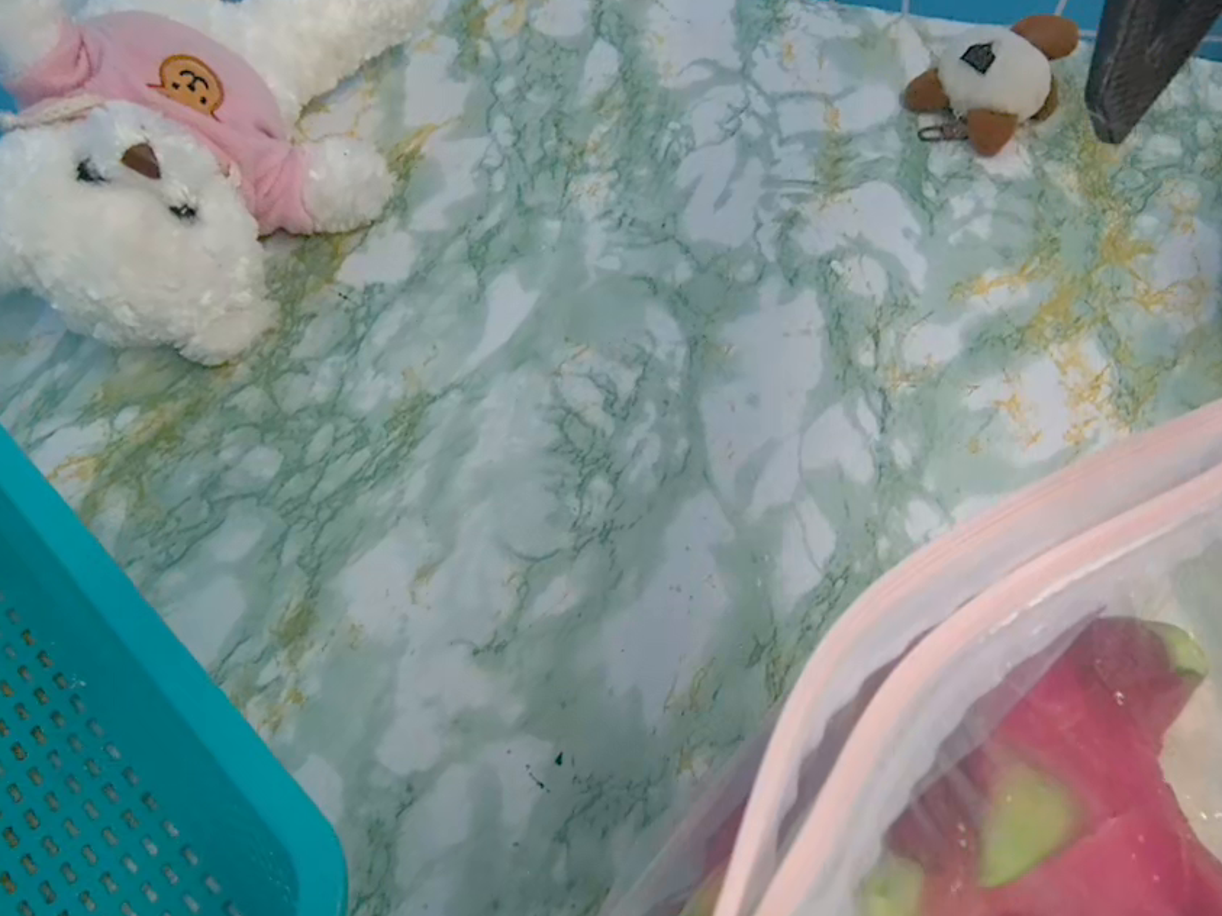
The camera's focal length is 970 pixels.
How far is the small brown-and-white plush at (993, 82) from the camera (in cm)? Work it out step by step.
True span ≈ 9.1 cm
Edges: (954, 130), (1048, 15)
Span in the image = √((1048 − 954)² + (130 − 15)²) = 149 px
Depth = focal length × true span / span in the image = 970 × 9.1 / 149 = 59.2 cm
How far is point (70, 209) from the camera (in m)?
0.460
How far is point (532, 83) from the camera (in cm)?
65.1
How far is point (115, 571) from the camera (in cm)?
34.5
